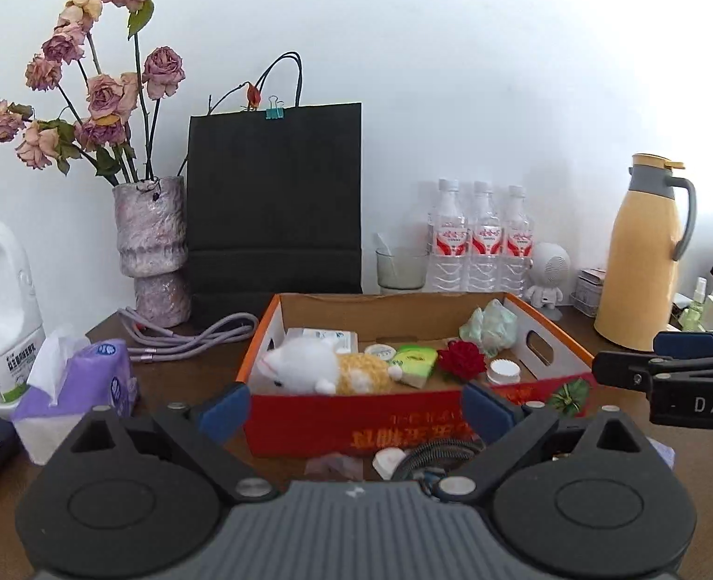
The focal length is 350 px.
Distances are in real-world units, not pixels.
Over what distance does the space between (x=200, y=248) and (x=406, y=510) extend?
482 millimetres

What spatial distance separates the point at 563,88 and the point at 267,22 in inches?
21.73

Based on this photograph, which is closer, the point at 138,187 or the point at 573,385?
the point at 573,385

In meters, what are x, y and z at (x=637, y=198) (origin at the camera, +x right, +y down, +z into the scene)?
(0.435, -0.146, 0.396)

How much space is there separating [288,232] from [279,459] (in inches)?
11.68

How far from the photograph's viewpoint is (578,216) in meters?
0.575

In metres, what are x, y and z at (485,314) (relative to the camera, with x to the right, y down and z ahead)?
(0.166, 0.031, 0.429)

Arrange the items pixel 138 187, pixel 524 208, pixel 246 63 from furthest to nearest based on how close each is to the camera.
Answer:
1. pixel 524 208
2. pixel 246 63
3. pixel 138 187

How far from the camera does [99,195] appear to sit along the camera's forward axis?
52.1 centimetres

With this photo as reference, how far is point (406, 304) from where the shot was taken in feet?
1.508

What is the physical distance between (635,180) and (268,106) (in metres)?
0.602

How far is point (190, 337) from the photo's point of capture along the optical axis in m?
0.448

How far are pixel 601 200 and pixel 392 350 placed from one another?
1.768 feet

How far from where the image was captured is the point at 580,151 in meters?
0.535

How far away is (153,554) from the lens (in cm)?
3.5

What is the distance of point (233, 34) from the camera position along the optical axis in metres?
0.455

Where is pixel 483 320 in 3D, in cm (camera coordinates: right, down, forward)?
(16.3, 3.8, 42.7)

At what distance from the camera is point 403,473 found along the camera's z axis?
0.223 metres

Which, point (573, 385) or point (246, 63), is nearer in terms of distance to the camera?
point (573, 385)

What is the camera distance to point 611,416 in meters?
0.073

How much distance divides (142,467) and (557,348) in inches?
15.36

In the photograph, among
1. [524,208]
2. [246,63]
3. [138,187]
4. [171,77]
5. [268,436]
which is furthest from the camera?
[524,208]

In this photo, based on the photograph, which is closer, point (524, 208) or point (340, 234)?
point (340, 234)
